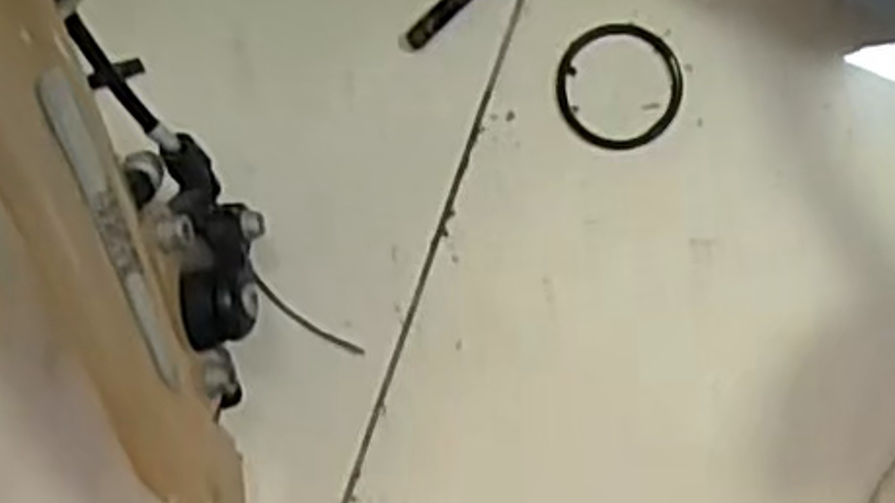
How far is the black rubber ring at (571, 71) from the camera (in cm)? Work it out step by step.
Endpoints: (554, 86), (685, 86)
Actual span ≈ 4.5 cm
Span in the image = 685 − 554 = 131 px
Focal length ≈ 1170 px
Depth = focal length × actual span / span in the image = 1170 × 4.5 / 131 = 40.2 cm
